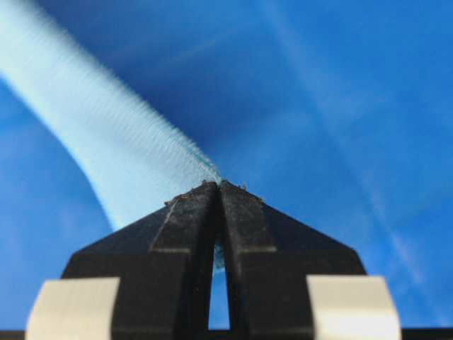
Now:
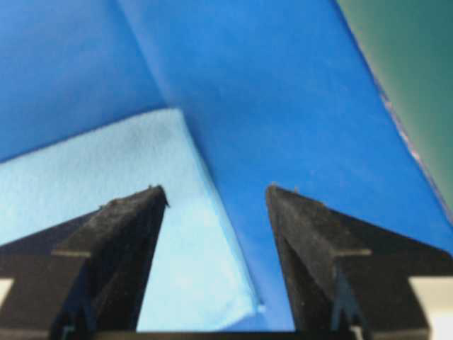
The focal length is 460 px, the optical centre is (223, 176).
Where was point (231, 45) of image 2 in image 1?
out of view
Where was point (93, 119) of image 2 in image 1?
out of view
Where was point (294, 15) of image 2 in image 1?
out of view
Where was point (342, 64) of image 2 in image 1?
out of view
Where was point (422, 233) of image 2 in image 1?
out of view
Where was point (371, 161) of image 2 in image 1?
out of view
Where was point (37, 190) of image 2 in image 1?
out of view
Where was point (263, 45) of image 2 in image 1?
out of view
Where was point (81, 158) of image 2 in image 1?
out of view
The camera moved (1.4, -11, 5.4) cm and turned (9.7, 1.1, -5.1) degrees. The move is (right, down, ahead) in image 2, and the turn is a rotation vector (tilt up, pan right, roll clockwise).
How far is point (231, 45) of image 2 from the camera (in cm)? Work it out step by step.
Same point in image 1: out of view, so can't triangulate
Estimated depth ≈ 31.1 cm
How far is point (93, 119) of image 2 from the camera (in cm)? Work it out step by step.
Same point in image 1: out of view, so can't triangulate
Estimated depth ≈ 29.1 cm
